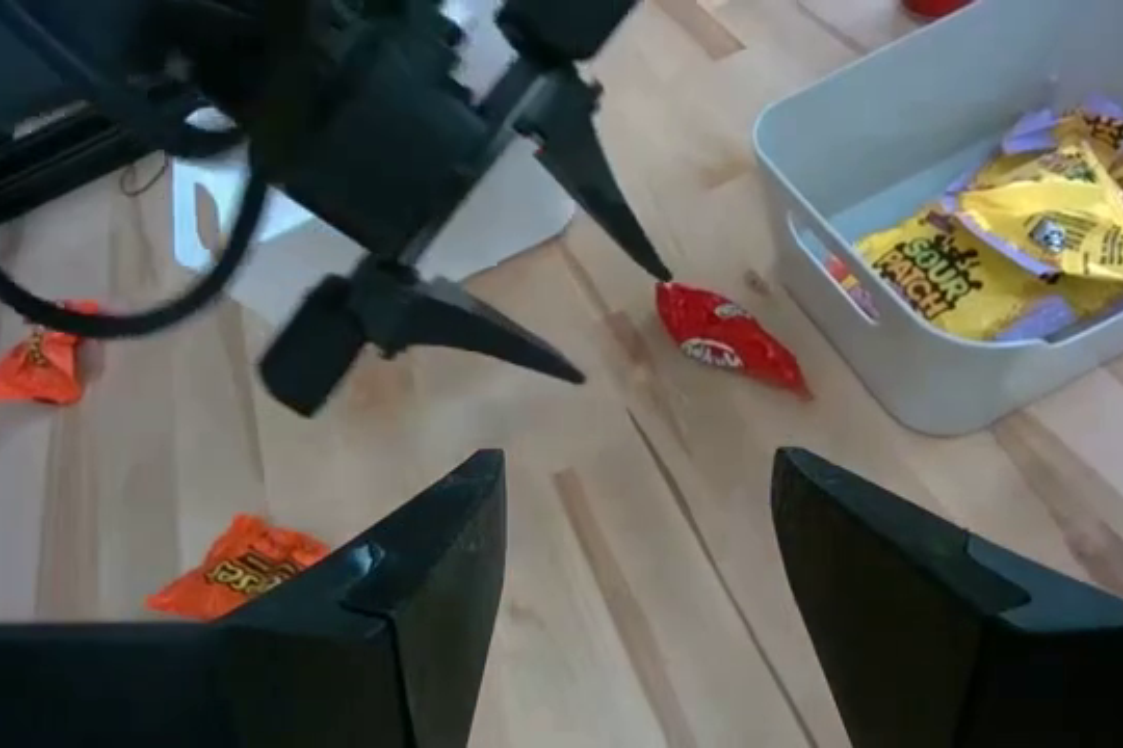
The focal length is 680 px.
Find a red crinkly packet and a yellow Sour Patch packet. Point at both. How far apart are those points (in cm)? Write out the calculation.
Red crinkly packet: pixel (718, 335), depth ~ 29.2 cm
Yellow Sour Patch packet: pixel (978, 298), depth ~ 26.4 cm
Gap across the image ~ 9.8 cm
Depth gap = 29.2 - 26.4 = 2.8 cm
Straight-line distance = sqrt(gap across the image**2 + depth gap**2) = sqrt(9.8**2 + 2.8**2) = 10.2 cm
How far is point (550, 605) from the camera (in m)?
0.27
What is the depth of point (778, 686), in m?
0.23
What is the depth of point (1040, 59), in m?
0.31
